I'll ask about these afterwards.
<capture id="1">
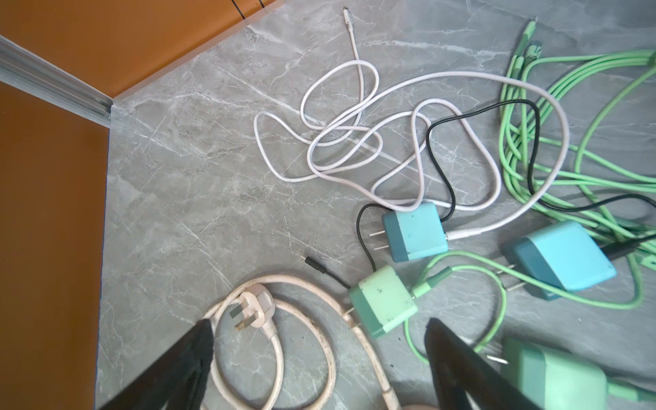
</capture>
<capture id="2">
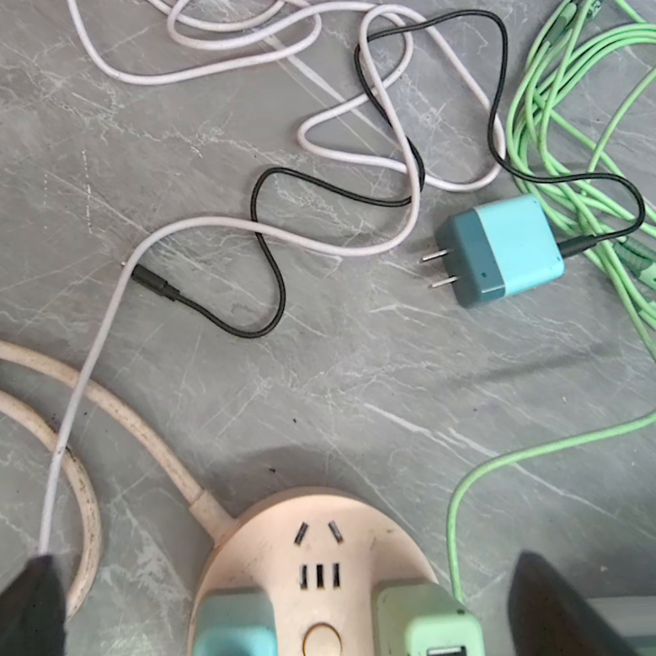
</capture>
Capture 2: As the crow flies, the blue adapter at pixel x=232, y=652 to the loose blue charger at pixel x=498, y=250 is 7.2 in.
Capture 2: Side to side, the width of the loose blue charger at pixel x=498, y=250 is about 2.0 in.
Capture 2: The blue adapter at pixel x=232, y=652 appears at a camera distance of 6.6 in.
